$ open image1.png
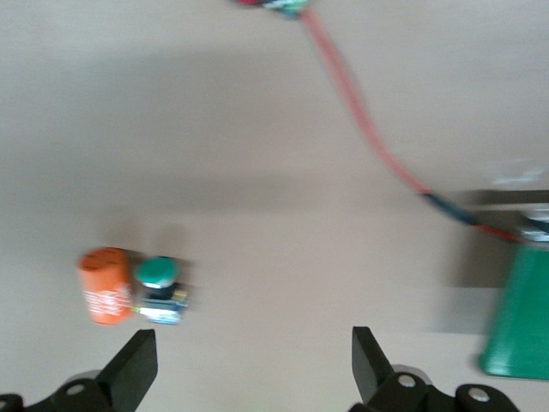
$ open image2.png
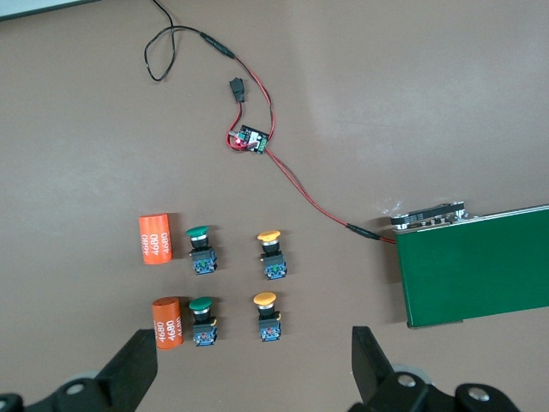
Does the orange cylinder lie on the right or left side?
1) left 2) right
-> 1
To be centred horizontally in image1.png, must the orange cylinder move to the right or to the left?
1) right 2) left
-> 1
